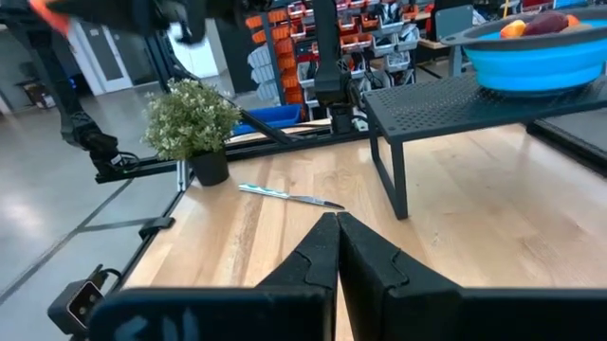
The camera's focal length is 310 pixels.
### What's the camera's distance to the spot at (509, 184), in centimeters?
46.9 cm

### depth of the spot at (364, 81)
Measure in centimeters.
226.5 cm

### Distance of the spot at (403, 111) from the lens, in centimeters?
44.9 cm

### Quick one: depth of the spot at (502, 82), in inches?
16.1 in

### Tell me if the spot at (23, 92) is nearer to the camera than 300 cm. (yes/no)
no

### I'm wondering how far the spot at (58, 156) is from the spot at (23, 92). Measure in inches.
78.8 in

